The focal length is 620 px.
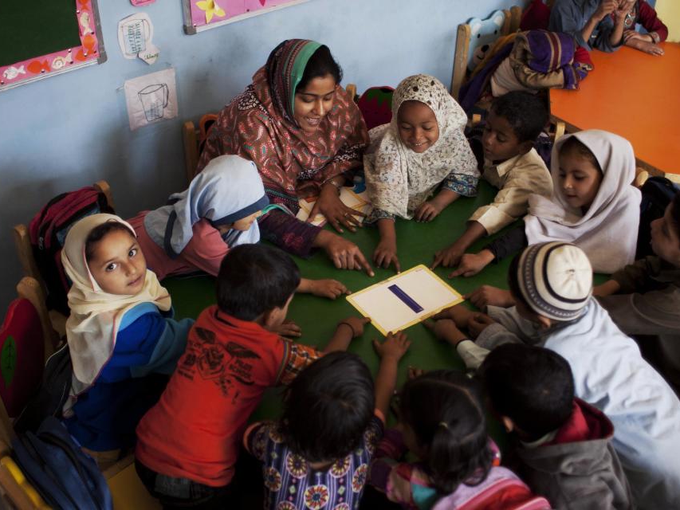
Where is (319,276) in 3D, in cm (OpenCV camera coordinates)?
(-6, 7, 192)

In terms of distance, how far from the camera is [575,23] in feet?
11.7

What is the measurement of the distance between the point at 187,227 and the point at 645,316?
4.33 ft

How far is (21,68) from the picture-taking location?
6.68 ft

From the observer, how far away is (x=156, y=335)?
5.20 ft

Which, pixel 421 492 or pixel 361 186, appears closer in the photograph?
pixel 421 492

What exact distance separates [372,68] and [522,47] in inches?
31.4

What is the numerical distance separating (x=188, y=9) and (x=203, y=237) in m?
1.05

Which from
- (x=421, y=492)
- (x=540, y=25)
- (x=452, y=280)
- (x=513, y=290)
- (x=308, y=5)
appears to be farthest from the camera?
(x=540, y=25)

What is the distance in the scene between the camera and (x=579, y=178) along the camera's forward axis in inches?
79.8

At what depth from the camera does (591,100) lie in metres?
3.13

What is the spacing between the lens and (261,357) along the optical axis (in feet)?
4.64

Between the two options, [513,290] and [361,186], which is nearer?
[513,290]

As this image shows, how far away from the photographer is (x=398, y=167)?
7.44 feet

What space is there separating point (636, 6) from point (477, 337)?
3039mm

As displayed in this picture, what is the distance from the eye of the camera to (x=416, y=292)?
1871 mm

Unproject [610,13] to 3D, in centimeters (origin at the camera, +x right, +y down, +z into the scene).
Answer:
(157, -140, 361)

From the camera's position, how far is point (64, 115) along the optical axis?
2.24m

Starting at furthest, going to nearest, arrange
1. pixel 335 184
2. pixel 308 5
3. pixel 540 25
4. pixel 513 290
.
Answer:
pixel 540 25
pixel 308 5
pixel 335 184
pixel 513 290

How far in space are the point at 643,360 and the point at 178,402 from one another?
114 cm

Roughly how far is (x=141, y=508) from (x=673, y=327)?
148cm

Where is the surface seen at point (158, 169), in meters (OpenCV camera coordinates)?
(-0.78, -0.37, 2.69)

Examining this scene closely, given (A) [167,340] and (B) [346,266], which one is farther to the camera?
(B) [346,266]
